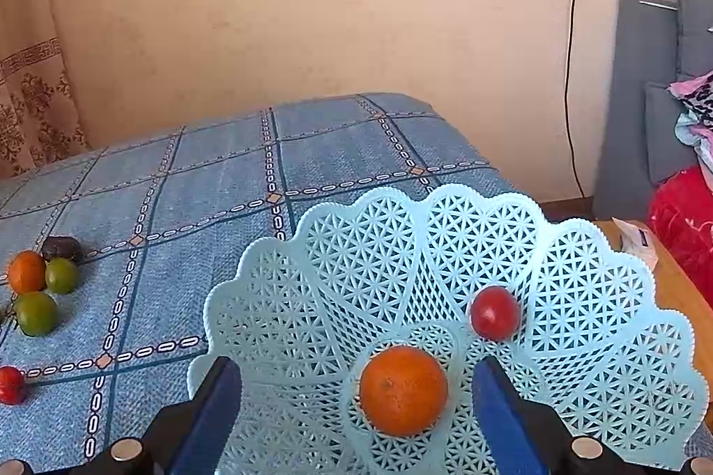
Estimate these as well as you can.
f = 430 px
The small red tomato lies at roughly 21.1 centimetres from the camera.
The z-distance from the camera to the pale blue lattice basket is 21.5 centimetres.
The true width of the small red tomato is 2.8 centimetres.
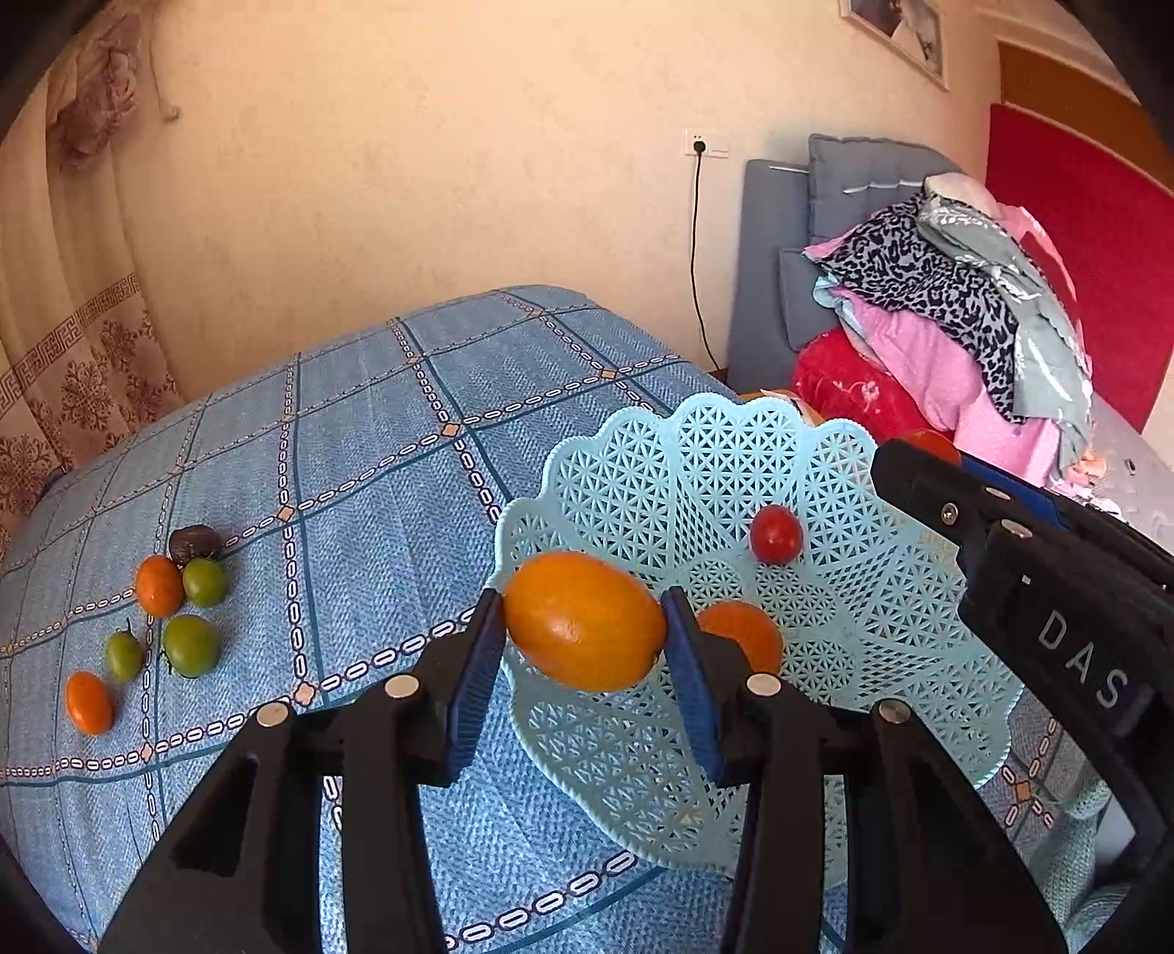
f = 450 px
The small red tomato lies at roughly 19.7 centimetres from the camera.
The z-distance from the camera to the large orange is 10.3 centimetres.
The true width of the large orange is 4.3 centimetres.
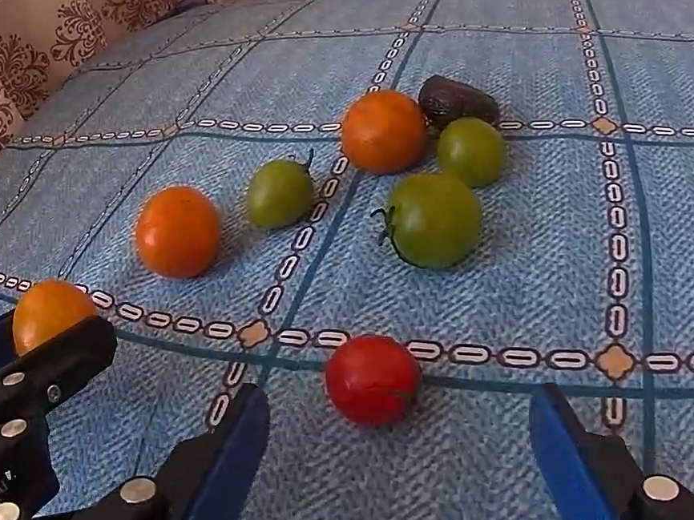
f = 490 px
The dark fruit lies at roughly 21.0 centimetres from the camera.
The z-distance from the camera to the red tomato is 13.3 centimetres.
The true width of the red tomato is 2.8 centimetres.
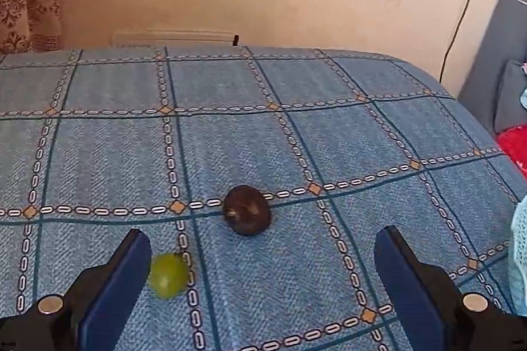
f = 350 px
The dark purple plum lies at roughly 26.9 centimetres from the camera.
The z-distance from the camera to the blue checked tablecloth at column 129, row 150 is 31.7 centimetres.
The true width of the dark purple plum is 3.7 centimetres.
